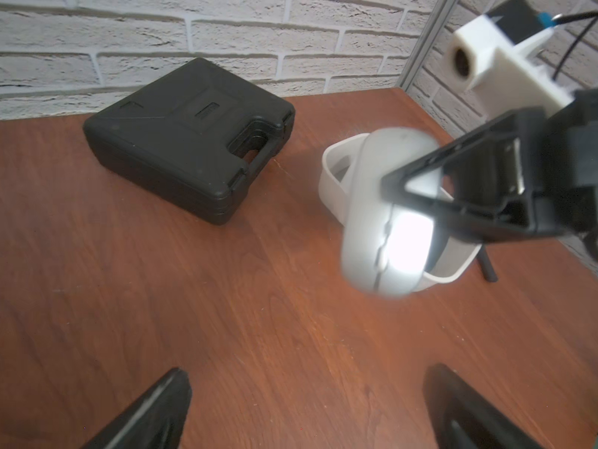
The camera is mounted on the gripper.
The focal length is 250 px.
**Question:** Give me the range from the camera to the point at column 121, row 60. Give it in inches. Tell me briefly.
**Answer:** 15.5 inches or so.

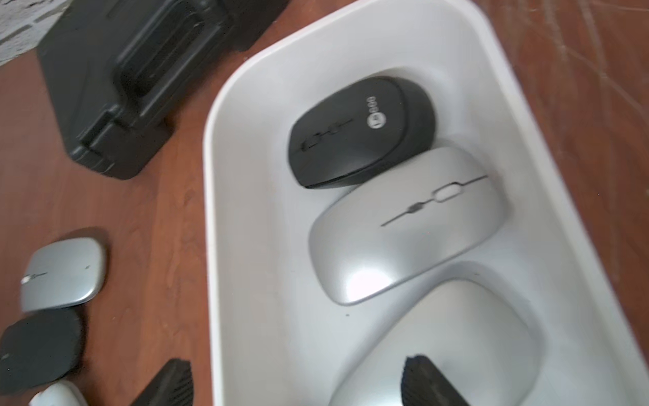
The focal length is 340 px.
**Question:** Give me the range from the camera to the point at column 360, row 122. Give it in inches. Tell me briefly.
**Answer:** 8.3 inches or so.

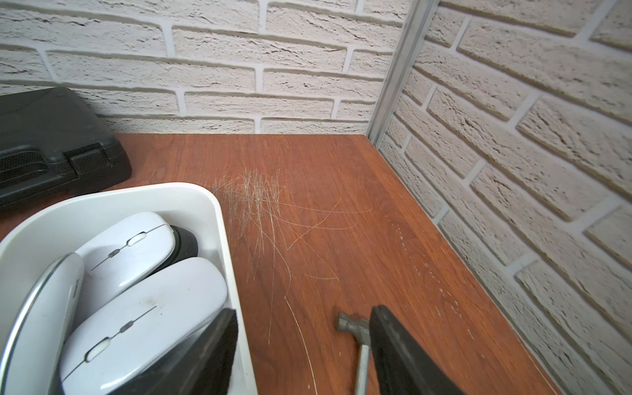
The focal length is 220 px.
**Question:** Give me the range from the camera to the point at column 274, row 43. Give it in inches. Tell me briefly.
**Answer:** 15.5 inches or so.

